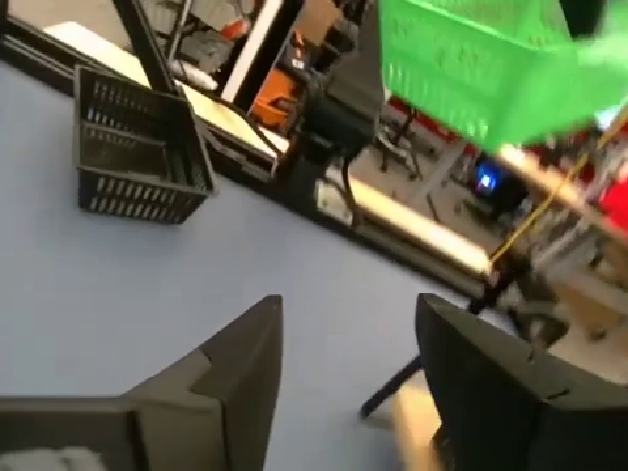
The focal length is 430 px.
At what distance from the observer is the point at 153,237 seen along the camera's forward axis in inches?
14.14

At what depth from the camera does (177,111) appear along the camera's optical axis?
43.5 cm

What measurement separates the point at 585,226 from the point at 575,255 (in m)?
0.226

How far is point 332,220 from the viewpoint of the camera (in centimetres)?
50.9

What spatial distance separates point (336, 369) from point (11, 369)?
233 millimetres

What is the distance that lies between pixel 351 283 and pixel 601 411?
1.378 ft

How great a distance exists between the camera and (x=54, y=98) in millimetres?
422

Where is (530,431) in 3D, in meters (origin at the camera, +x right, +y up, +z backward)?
(0.031, -0.028, -0.061)

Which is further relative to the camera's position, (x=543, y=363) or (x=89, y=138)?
(x=89, y=138)

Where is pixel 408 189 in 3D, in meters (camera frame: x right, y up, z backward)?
(0.722, 0.354, -3.257)

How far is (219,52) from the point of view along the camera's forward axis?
8.195 feet

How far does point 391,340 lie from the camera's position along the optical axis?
0.430m

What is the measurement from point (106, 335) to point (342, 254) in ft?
0.935

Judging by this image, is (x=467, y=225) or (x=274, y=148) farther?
(x=467, y=225)

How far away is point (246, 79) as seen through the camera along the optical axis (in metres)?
1.964

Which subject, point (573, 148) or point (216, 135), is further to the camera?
point (573, 148)

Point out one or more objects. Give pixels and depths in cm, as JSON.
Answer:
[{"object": "loose black basket", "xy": [136, 144], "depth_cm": 42.8}]

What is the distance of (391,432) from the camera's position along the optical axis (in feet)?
1.125
